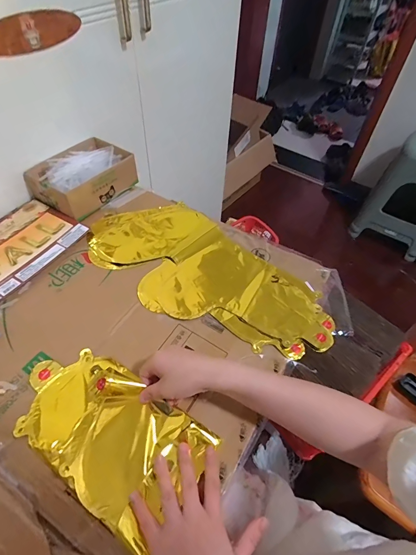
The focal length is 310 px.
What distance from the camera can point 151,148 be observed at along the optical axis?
1.629 m

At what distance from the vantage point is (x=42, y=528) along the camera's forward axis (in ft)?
1.077

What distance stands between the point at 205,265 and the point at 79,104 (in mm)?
472

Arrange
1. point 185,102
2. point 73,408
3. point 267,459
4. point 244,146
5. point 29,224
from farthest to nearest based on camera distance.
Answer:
point 244,146 → point 185,102 → point 267,459 → point 29,224 → point 73,408

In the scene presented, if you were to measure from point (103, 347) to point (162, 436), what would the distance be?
16.2 cm

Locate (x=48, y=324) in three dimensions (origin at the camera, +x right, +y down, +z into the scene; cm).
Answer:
(-24.6, 7.3, 47.4)

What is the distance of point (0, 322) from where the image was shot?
45.9cm

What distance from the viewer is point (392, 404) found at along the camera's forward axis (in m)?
0.791

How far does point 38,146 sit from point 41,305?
38.1 centimetres

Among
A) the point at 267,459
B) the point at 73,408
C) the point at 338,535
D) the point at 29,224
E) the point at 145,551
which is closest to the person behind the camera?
the point at 145,551

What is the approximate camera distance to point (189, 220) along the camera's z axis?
1.989ft

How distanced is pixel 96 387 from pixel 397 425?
358 millimetres

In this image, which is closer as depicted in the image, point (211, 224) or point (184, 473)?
point (184, 473)

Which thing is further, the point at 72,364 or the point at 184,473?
the point at 72,364

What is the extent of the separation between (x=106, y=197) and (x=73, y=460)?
1.585 feet

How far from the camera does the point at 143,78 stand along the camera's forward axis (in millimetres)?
1383

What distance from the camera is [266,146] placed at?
193.3 centimetres

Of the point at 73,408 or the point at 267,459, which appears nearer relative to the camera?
the point at 73,408

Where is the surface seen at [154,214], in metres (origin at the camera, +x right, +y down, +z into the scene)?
(-0.109, -0.129, 0.628)

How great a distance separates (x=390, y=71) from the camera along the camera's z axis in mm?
1610

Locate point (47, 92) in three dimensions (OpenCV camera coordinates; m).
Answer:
(-0.330, -0.380, 0.632)

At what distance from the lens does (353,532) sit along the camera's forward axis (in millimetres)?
456

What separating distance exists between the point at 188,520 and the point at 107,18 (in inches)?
33.44
